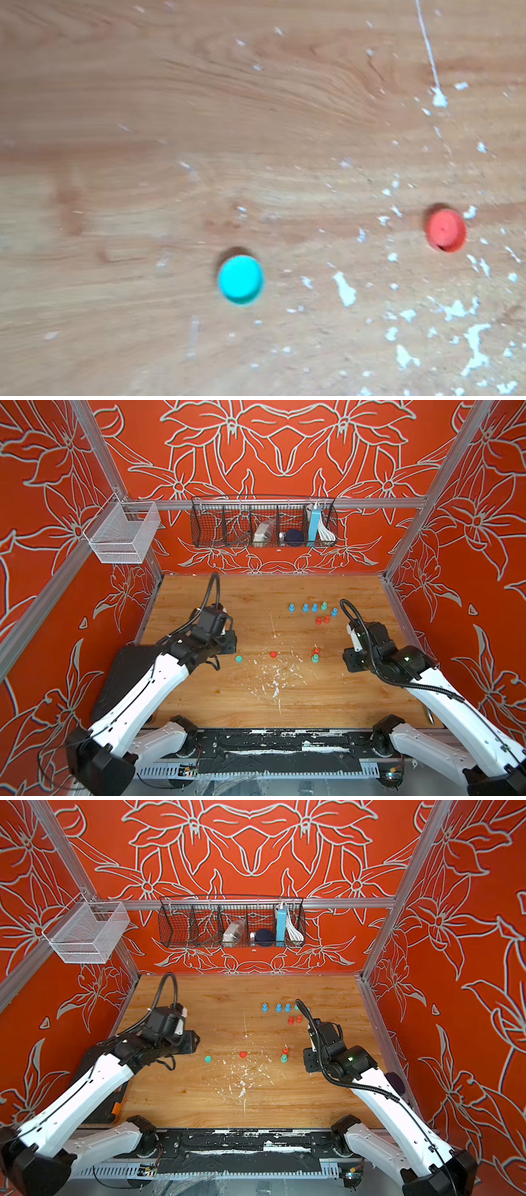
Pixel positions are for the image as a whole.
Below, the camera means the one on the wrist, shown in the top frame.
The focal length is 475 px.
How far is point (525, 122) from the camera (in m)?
0.347
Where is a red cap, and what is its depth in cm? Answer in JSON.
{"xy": [445, 229], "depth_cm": 31.4}
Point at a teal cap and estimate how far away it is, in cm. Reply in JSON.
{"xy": [241, 280], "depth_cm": 27.5}
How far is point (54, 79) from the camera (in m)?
0.273
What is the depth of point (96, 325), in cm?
25.8
